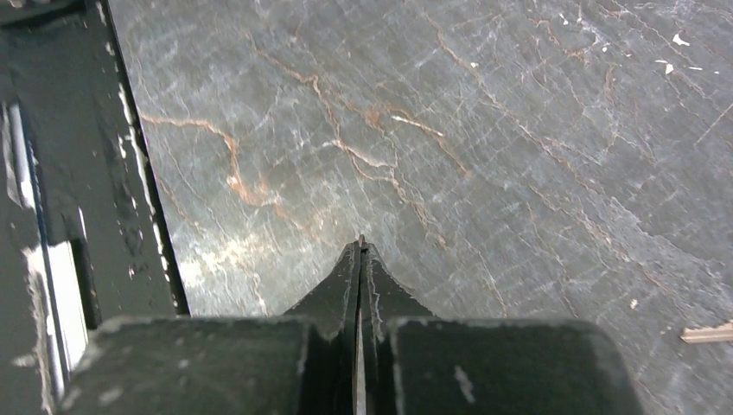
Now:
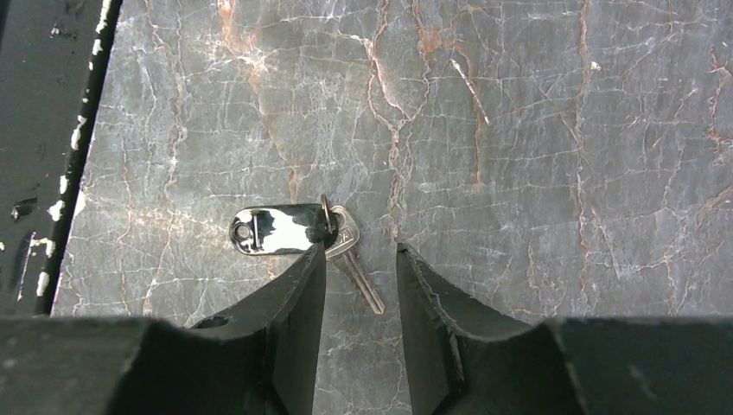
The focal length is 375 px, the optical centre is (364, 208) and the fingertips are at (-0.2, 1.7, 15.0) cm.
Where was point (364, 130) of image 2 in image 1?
[372, 192]
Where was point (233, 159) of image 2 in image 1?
[301, 270]
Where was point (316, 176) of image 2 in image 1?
[364, 242]
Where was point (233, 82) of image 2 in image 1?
[268, 222]
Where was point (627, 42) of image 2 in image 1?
[480, 42]
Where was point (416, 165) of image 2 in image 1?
[421, 189]
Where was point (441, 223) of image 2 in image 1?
[465, 213]
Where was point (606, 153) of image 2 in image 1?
[524, 103]
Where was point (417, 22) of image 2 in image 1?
[356, 112]
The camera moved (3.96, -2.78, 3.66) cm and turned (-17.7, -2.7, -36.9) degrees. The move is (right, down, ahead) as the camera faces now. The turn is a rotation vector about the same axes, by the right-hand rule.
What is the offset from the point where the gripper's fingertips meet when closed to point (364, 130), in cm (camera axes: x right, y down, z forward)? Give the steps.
Match in image 1: (372, 192)
Lens distortion: small
Corrected for the turn = (372, 192) rotated by (17.7, 2.7, 36.9) degrees = (436, 93)
Parallax in x = 436 - 364 = 72 px
Pixels from centre = 436 - 364 = 72 px
Depth = (focal length · move right - pixels from centre · move ahead) / parallax = (375 · 3.96 - 72 · 3.66) / 72 = (1485 - 263.52) / 72 = 1221.48 / 72 = 17.0 cm
Right of the camera = (x - centre x) · depth / focal length = (364 - 364) · 17.0 / 375 = 0.0 cm
Down from the camera = (y - centre y) · depth / focal length = (130 - 208) · 17.0 / 375 = -3.5 cm
From the fingertips = (right, down, depth) - fingertips = (0.0, -3.5, 17.0) - (-0.2, 1.7, 15.0) = (0.2, -5.2, 2.0) cm
Would closing now pinch that exact spot? no
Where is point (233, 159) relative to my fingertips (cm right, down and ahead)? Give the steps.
Match in image 1: (301, 270)
Lens distortion: small
Corrected for the turn = (301, 270) rotated by (17.7, 2.7, 36.9) degrees = (329, 116)
Parallax in x = 329 - 233 = 96 px
Pixels from centre = 329 - 364 = -35 px
Depth = (focal length · move right - pixels from centre · move ahead) / parallax = (375 · 3.96 - (-35) · 3.66) / 96 = (1485 - (-128.1)) / 96 = 1613.1 / 96 = 16.8 cm
Right of the camera = (x - centre x) · depth / focal length = (233 - 364) · 16.8 / 375 = -5.9 cm
Down from the camera = (y - centre y) · depth / focal length = (159 - 208) · 16.8 / 375 = -2.2 cm
From the fingertips = (right, down, depth) - fingertips = (-5.9, -2.2, 16.8) - (-0.2, 1.7, 15.0) = (-5.7, -3.9, 1.8) cm
Would closing now pinch that exact spot? no
